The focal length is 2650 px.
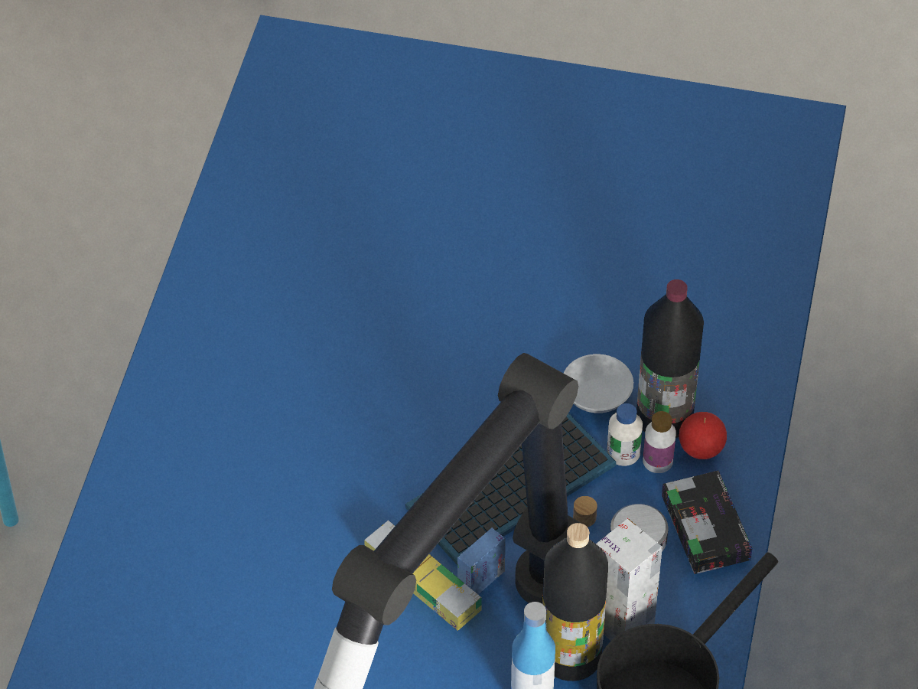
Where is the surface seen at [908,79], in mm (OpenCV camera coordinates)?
(912, -538, 5378)

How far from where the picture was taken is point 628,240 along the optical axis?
4.30 m

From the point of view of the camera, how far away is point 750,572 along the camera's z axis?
3.76m

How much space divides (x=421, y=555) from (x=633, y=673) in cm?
57.3

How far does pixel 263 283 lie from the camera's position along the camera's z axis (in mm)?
4247

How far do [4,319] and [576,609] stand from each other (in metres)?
1.74

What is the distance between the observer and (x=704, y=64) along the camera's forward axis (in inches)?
212.81

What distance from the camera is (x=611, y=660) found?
375.0 centimetres

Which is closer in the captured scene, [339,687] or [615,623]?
[339,687]

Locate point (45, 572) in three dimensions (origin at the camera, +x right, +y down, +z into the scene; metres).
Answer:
(-0.724, 0.398, 4.639)

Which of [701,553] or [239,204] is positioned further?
[239,204]

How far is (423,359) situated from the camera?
4.15 meters

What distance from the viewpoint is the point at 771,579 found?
182.12 inches

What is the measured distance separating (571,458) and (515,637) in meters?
0.43

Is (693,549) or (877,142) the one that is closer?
(693,549)

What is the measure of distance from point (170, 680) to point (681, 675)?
2.400 ft

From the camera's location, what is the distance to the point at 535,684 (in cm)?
367.7

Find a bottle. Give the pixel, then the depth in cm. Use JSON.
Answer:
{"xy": [625, 435], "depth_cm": 396.4}
